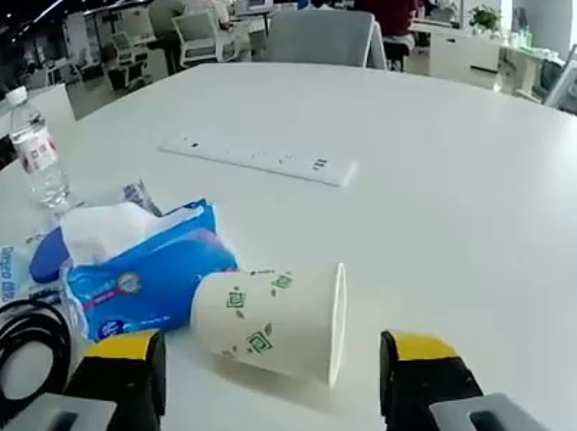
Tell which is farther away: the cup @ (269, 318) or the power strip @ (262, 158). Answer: power strip
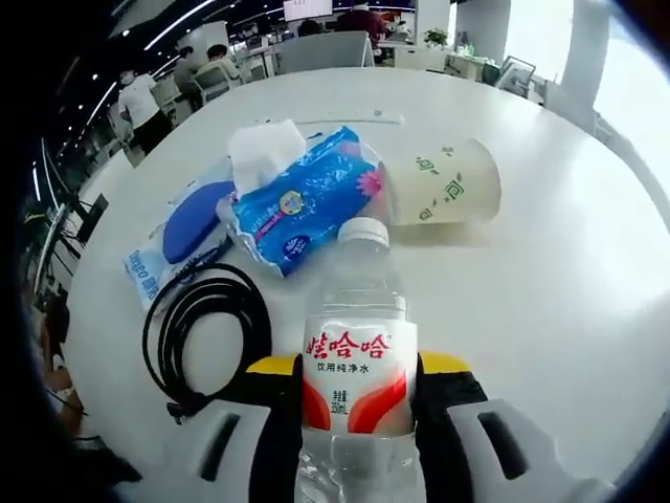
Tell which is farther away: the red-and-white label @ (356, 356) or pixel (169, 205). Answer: pixel (169, 205)
